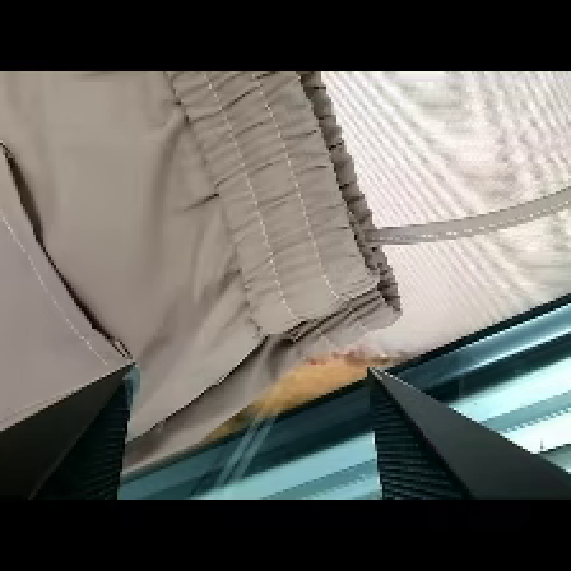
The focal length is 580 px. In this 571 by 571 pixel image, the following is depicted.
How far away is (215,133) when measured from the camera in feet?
0.96

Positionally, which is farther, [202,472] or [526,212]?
[202,472]

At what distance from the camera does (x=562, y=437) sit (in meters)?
0.28

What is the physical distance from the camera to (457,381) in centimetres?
28.8

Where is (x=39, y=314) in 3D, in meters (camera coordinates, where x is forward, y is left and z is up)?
(0.363, 0.129, 0.001)

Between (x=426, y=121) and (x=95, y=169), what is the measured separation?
6.88 inches

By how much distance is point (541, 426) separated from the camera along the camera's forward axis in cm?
28.0

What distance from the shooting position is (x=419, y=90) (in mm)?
259

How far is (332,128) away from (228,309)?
0.11 meters

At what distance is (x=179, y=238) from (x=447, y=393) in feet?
0.53

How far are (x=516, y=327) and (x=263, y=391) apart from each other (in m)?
0.13

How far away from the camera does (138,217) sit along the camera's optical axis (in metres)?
0.32

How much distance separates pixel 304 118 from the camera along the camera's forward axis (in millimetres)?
277

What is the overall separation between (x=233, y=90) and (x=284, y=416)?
17.3 cm

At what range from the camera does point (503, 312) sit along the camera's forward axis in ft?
0.90

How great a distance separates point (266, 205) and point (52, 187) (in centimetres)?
12.8

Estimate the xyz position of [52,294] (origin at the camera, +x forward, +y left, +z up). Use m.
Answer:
(0.356, 0.119, 0.014)

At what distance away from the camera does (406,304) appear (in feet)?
0.94

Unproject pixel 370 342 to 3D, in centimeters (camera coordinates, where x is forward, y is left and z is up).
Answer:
(29.8, -6.3, -1.3)
